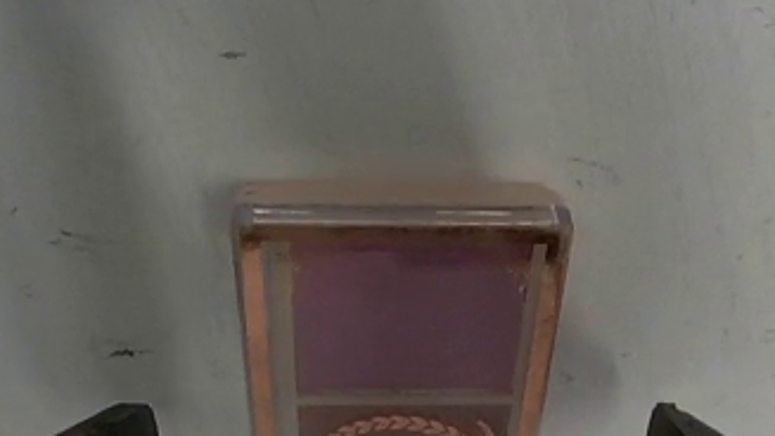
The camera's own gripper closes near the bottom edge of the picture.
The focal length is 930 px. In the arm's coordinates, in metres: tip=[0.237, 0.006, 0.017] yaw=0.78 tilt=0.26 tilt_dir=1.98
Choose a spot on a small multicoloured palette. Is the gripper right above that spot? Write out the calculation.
Small multicoloured palette: at (401, 304)
Where the gripper would land: (396, 414)
Offset right in the image ≈ 0.001 m
Offset up in the image ≈ 0.023 m
Image right, in the arm's axes = (cos(yaw), sin(yaw)) = (cos(0.78), sin(0.78)) = (0.711, 0.703)
Image up, in the arm's axes = (-sin(yaw), cos(yaw)) = (-0.703, 0.711)
Move = offset right · image right + offset up · image up = 0.001 · (0.711, 0.703) + 0.023 · (-0.703, 0.711) = (-0.015, 0.017) m
Goal = tip + move = (0.237, 0.006) + (-0.015, 0.017) = (0.222, 0.023) m
Distance to move = √((-0.015)² + 0.017²) = 0.023 m
Lined up (within 0.02 m)? 0.023 ≥ 0.02, so no
